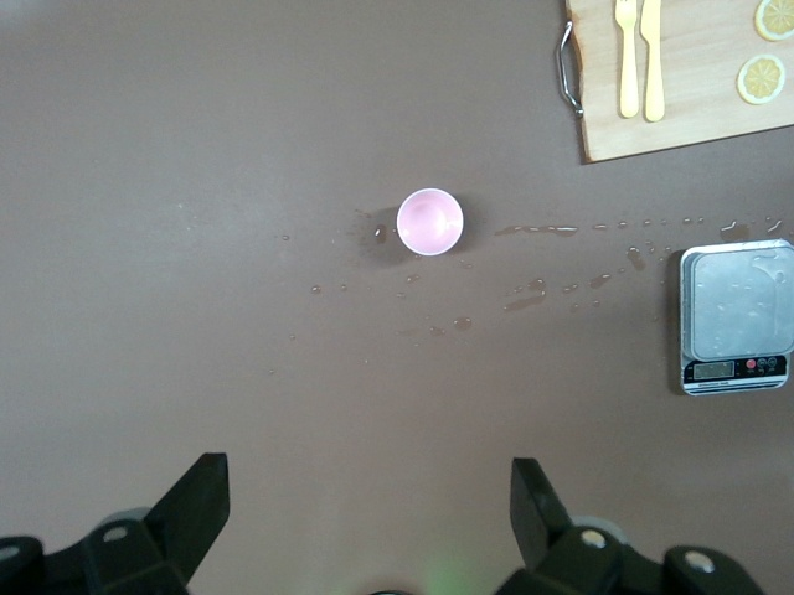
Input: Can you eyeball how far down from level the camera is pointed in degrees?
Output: about 82°
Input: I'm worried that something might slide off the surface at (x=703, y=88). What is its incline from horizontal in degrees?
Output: about 2°
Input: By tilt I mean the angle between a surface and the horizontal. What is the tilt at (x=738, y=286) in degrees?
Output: about 3°
